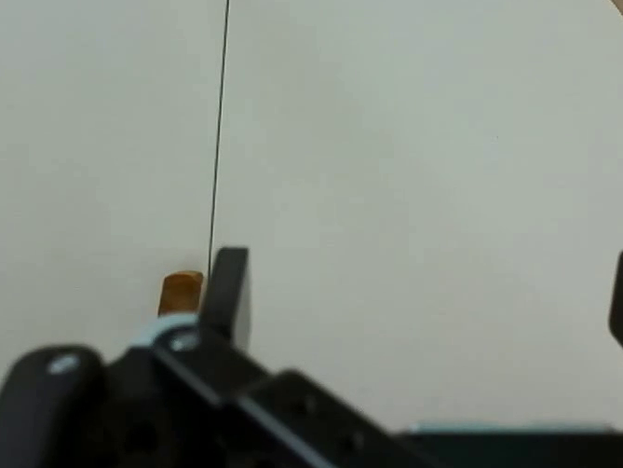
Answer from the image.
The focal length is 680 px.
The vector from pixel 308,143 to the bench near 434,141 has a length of 8.8 cm.
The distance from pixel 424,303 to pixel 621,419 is 15.8 cm.
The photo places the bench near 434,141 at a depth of 45.5 cm.
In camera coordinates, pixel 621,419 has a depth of 48.8 cm.
